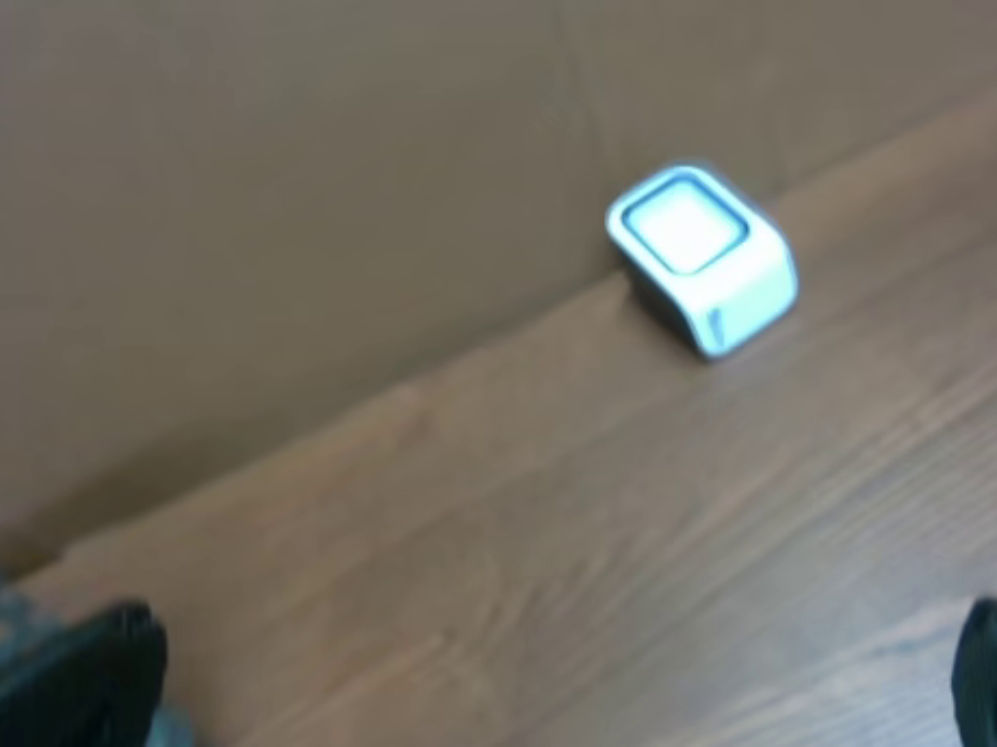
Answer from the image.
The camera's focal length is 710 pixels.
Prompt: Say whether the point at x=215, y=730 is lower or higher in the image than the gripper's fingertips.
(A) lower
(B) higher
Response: (A) lower

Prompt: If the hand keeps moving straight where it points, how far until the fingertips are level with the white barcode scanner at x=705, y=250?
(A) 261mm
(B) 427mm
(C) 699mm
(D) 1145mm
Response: (B) 427mm

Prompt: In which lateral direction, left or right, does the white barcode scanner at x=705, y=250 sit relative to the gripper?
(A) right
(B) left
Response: (A) right

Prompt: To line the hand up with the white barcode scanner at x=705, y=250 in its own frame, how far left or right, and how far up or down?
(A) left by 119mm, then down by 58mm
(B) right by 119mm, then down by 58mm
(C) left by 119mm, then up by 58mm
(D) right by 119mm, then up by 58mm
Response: (B) right by 119mm, then down by 58mm

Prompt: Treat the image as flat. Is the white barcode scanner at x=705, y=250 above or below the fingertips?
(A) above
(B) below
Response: (A) above

